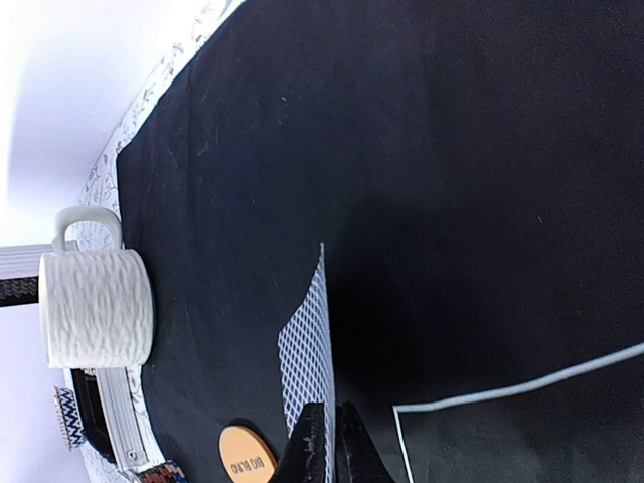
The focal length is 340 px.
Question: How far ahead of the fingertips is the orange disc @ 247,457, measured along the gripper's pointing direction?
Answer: About 0.031 metres, forward only.

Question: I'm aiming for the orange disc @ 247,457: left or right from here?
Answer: Left, judging by the image.

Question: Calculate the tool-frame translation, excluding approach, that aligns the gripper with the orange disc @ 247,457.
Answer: Move 0.043 metres left and 0.088 metres down.

